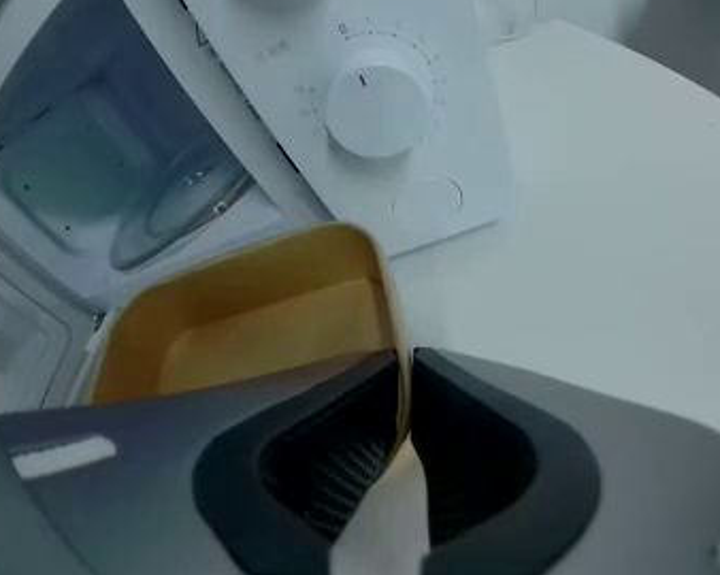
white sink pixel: Not found
dist the container near (243,329) to point (344,167): 104 mm
range to point (582,331): 123 mm
